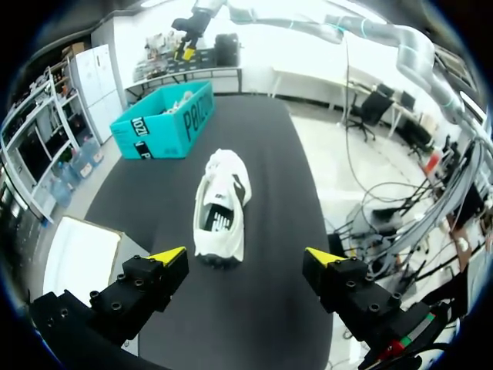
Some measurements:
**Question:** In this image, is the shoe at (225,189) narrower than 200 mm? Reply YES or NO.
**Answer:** YES

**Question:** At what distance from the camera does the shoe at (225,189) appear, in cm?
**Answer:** 30.9 cm

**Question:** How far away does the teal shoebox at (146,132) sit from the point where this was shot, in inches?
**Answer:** 16.0 in

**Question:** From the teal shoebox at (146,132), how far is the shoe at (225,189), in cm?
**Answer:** 32.9 cm

